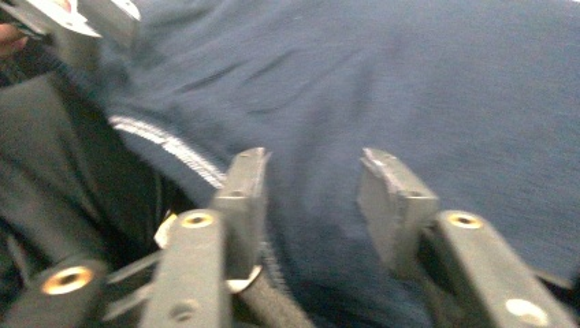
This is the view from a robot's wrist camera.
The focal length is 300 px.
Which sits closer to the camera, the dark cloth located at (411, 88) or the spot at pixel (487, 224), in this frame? the spot at pixel (487, 224)
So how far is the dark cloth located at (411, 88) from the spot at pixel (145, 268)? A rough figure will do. around 18 cm
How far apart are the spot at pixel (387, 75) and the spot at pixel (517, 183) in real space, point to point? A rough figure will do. around 10 cm
